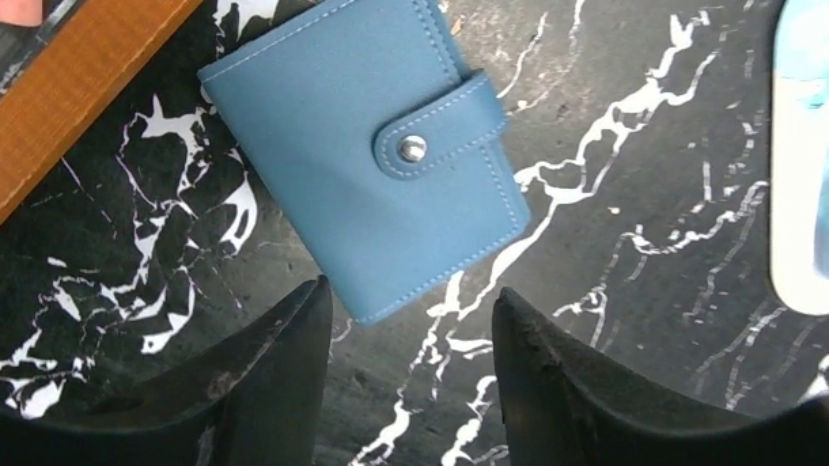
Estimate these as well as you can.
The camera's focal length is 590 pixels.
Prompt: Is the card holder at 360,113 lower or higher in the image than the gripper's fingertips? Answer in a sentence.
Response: The card holder at 360,113 is higher in the image.

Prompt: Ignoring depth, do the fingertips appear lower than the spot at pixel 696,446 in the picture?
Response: No.

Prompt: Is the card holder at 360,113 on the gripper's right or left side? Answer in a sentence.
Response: From the hand's current position, the card holder at 360,113 is to the left.

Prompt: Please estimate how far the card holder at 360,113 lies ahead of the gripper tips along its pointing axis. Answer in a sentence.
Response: The card holder at 360,113 lies ahead of the gripper tips, along the gripper axis, by 6.8 cm.

